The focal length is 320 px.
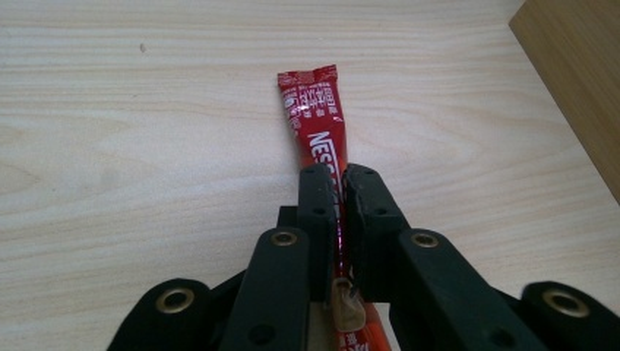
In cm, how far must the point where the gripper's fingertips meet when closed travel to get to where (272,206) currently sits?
2.5

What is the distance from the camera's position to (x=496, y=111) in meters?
0.15

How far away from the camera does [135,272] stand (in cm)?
10.5

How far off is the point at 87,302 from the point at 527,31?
239 millimetres

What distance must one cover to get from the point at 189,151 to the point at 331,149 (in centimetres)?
6.0

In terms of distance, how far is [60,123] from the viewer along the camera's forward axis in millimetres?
127

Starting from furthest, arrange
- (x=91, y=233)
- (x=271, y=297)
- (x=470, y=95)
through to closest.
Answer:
(x=470, y=95) > (x=91, y=233) > (x=271, y=297)

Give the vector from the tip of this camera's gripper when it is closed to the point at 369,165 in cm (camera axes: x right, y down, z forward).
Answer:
(1.5, -1.2, 2.0)

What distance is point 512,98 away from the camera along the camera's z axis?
16.0 centimetres

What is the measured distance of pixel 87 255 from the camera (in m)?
0.11

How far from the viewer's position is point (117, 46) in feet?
0.49

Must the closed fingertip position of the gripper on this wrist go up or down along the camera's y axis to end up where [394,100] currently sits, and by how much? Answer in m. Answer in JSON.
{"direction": "up", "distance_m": 0.043}

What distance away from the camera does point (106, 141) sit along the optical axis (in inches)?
4.96

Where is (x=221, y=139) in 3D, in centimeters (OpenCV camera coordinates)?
(-3.7, -1.5, 13.2)

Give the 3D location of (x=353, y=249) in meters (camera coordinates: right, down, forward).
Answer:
(0.011, 0.019, 0.084)

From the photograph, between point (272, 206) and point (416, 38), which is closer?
point (272, 206)

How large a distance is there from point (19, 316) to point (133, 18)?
137mm

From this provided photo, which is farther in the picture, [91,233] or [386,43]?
[386,43]

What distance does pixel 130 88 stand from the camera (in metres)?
0.14

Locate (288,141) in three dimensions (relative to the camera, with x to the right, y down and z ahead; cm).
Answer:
(-0.9, -1.5, 13.5)

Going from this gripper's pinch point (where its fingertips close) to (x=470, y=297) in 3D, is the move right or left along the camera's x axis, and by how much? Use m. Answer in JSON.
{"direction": "right", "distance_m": 0.018}

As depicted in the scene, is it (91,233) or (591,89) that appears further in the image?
(591,89)

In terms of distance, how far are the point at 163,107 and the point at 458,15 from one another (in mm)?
173

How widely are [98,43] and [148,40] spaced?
2.2 centimetres

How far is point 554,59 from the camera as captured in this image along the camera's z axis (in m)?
0.16

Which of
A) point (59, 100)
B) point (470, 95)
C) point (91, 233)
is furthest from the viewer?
point (470, 95)

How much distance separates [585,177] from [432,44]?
3.85 inches
